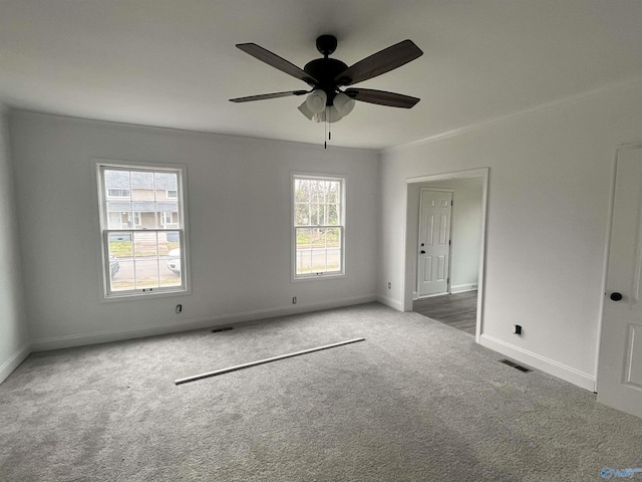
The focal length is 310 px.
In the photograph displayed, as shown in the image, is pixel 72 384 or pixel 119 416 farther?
pixel 72 384

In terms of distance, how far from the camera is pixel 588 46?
189cm

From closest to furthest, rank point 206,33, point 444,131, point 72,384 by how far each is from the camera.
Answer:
point 206,33
point 72,384
point 444,131

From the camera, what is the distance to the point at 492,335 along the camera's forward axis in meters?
3.58

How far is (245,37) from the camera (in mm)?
1838

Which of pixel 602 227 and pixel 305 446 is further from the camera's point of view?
pixel 602 227

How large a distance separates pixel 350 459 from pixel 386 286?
3.51 meters

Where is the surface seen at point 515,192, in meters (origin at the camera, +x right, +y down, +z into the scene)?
(2.08, -0.52, 3.27)

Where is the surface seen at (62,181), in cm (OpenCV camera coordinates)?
(-289, -67, 342)

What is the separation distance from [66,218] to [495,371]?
4.89m

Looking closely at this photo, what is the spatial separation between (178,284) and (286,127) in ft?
8.20

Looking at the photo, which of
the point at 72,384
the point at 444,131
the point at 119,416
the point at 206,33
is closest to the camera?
the point at 206,33

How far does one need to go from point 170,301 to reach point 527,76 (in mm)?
4432

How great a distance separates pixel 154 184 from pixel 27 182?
1.21m

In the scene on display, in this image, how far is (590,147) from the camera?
2.66 metres

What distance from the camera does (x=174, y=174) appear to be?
157 inches

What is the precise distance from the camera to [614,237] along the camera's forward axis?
2.47m

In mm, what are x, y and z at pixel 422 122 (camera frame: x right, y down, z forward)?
(1171, -1367, 3516)

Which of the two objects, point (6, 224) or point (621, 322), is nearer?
point (621, 322)

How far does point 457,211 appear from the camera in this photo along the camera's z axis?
6.01 meters

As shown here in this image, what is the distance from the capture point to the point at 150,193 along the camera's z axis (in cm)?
389

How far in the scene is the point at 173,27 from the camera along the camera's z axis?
174cm

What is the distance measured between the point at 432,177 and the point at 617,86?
6.64 feet
